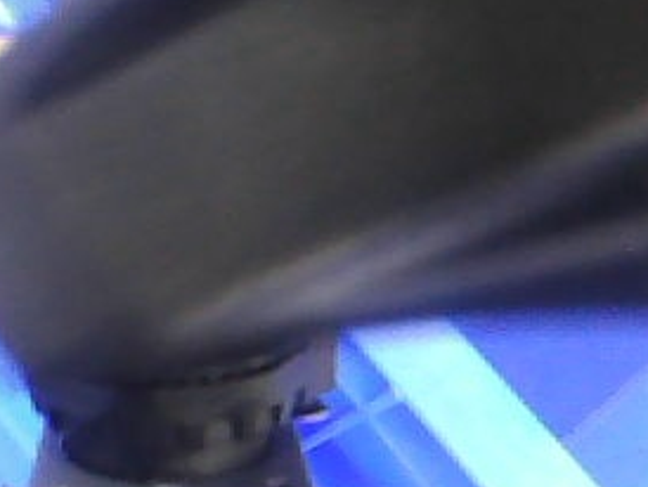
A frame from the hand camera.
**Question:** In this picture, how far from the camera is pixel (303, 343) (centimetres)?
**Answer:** 11.3

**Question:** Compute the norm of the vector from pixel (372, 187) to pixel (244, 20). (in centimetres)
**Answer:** 1.6

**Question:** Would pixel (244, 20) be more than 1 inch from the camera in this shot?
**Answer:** yep

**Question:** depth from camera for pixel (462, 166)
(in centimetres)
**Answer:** 8.8

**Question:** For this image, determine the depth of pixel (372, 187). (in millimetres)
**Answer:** 91

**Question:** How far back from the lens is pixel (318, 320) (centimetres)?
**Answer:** 9.8

